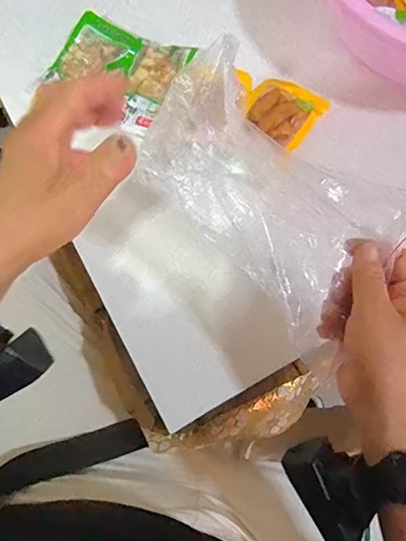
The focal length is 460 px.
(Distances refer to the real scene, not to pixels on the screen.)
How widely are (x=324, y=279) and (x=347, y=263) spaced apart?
0.066 feet

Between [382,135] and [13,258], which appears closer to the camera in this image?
[13,258]

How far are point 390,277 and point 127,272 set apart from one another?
0.786 ft

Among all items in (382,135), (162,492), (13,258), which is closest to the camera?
(13,258)

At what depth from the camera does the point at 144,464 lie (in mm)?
435

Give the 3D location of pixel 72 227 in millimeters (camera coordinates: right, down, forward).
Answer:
(-72, -24, 259)

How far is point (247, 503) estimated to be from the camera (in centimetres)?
45.0

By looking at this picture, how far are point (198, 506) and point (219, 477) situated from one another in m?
0.075

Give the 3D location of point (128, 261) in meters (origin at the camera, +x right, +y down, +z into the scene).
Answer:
(-0.071, -0.009, 0.448)

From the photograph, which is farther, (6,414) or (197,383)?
(6,414)

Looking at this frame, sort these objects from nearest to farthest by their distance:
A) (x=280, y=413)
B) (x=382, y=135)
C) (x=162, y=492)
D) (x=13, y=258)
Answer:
(x=13, y=258) → (x=162, y=492) → (x=280, y=413) → (x=382, y=135)

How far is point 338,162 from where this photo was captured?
0.485 m

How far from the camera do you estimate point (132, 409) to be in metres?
0.415

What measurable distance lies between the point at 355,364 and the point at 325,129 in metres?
0.291

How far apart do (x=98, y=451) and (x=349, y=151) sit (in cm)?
39.6

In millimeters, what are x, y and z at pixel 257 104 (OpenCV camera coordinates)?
(60, -182, 505)

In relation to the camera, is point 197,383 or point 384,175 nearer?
point 197,383

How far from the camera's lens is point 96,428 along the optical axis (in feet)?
1.492

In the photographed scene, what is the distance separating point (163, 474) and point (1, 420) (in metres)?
0.163

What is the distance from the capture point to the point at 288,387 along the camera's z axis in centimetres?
43.2

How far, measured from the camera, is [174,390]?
40.5cm

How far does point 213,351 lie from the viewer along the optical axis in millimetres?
415

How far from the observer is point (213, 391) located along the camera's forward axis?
1.313 ft
